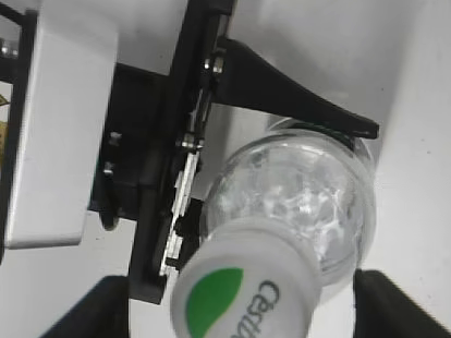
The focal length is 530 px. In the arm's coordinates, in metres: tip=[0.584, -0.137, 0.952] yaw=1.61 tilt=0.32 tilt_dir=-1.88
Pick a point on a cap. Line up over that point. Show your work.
Cap: pixel (244, 314)
Where the gripper would land: (241, 316)
Error right in the picture: about 0.004 m
Error up in the picture: about 0.008 m
Picture right, in the arm's axes = (cos(yaw), sin(yaw)) = (cos(1.61), sin(1.61)) = (-0.039, 0.999)
Picture up, in the arm's axes = (-sin(yaw), cos(yaw)) = (-0.999, -0.039)
Move = error right * picture right + error up * picture up = 0.004 * (-0.039, 0.999) + 0.008 * (-0.999, -0.039) = (-0.008, 0.004) m
New position = tip + move = (0.584, -0.137) + (-0.008, 0.004) = (0.576, -0.133) m
Distance to move = sqrt((-0.008)^2 + 0.004^2) = 0.009 m
Lined up to begin with (within 0.02 m)? 0.009 < 0.02, so yes
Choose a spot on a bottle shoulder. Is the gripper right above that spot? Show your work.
Bottle shoulder: pixel (316, 197)
Where the gripper would land: (241, 316)
Error right in the picture: about 0.011 m
Error up in the picture: about 0.016 m
Picture right, in the arm's axes = (cos(yaw), sin(yaw)) = (cos(1.61), sin(1.61)) = (-0.039, 0.999)
Picture up, in the arm's axes = (-sin(yaw), cos(yaw)) = (-0.999, -0.039)
Move = error right * picture right + error up * picture up = 0.011 * (-0.039, 0.999) + 0.016 * (-0.999, -0.039) = (-0.016, 0.010) m
New position = tip + move = (0.584, -0.137) + (-0.016, 0.010) = (0.568, -0.127) m
Distance to move = sqrt((-0.016)^2 + 0.010^2) = 0.019 m
Lined up (within 0.02 m)? 0.019 < 0.02, so yes
